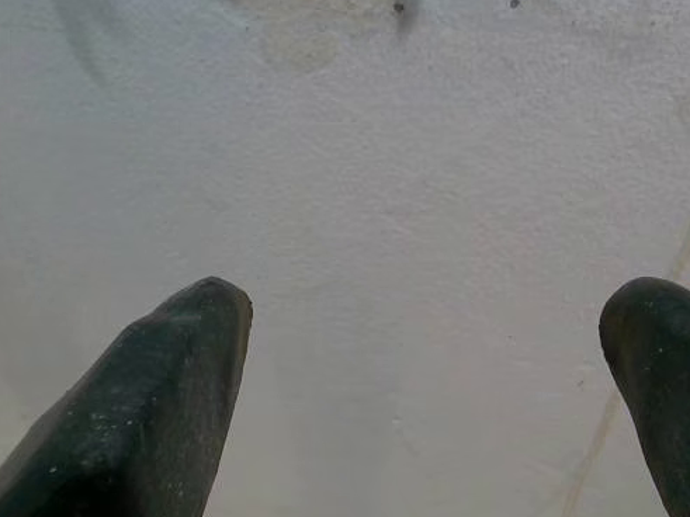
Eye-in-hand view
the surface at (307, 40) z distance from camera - 26.9 cm.
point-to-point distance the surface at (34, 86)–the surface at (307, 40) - 16.2 cm.
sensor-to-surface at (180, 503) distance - 7.1 cm.
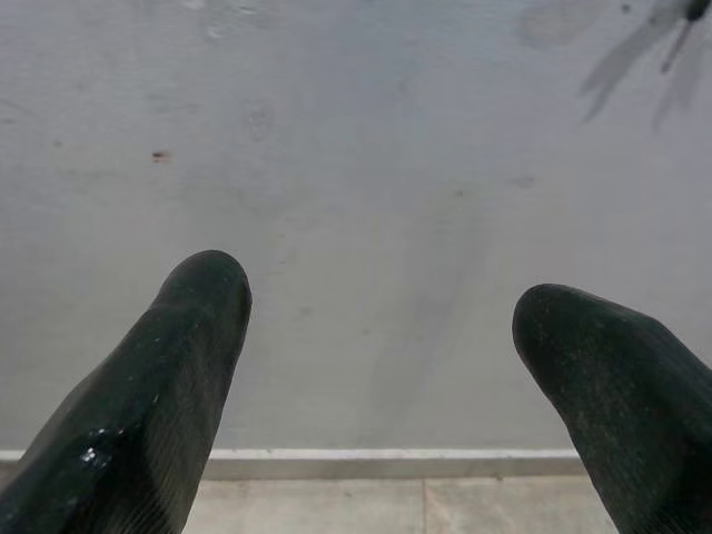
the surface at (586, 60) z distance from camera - 42.9 cm.
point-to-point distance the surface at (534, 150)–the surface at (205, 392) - 48.2 cm.
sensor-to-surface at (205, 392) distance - 7.5 cm.
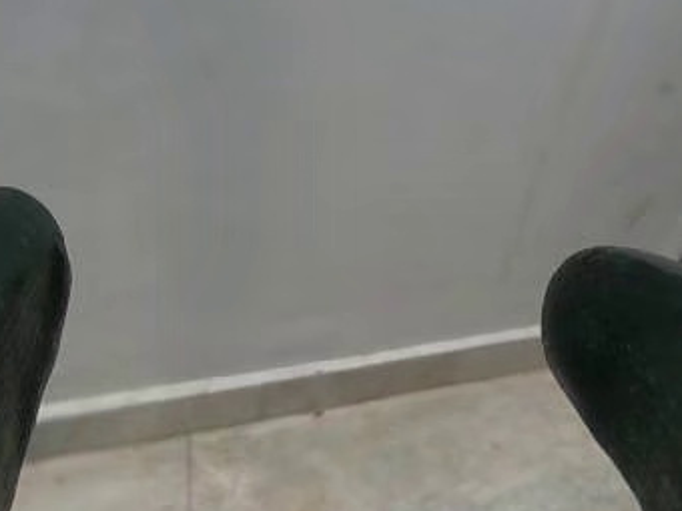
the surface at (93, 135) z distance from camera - 66.5 cm.
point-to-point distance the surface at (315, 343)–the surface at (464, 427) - 23.5 cm.
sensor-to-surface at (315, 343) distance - 96.6 cm.
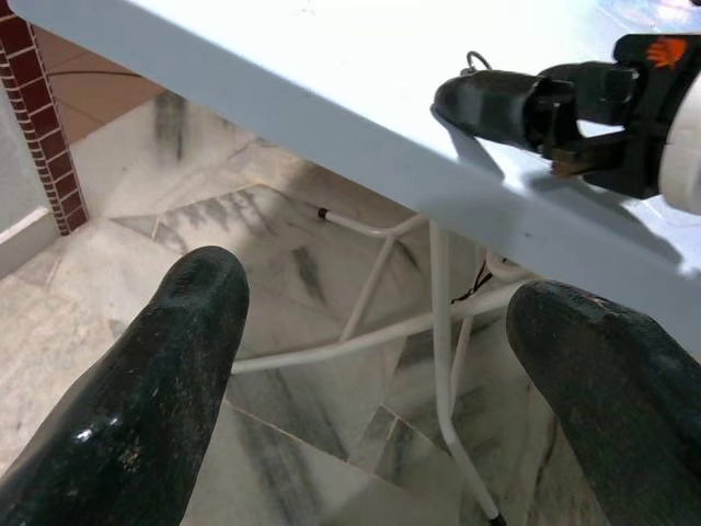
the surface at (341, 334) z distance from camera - 91.5 cm.
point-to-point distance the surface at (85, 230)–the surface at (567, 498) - 108.5 cm.
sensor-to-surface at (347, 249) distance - 105.1 cm.
